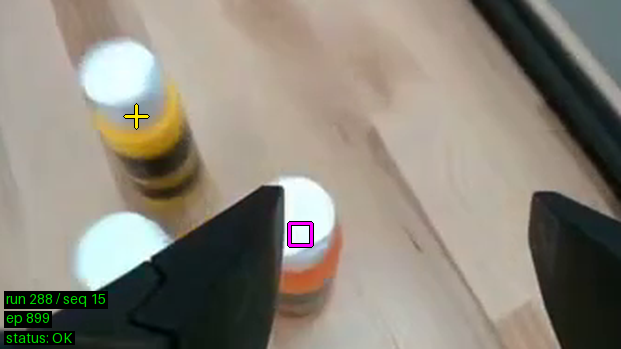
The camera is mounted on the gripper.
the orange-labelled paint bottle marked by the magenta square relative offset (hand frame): Left by 1.1 in, down by 1.9 in, forward by 2.8 in
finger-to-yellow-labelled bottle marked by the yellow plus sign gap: 5.8 in
